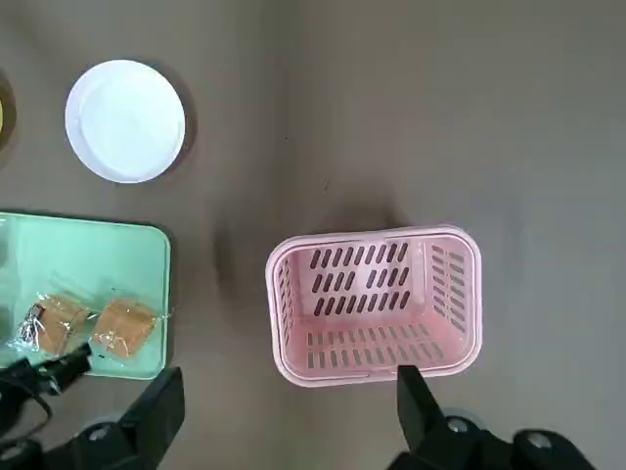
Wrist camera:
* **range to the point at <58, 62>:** 0.58 m
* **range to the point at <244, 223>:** 0.62 m
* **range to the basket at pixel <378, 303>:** 0.64 m
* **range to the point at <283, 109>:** 0.60 m
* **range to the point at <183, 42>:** 0.58 m
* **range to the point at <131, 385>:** 0.66 m
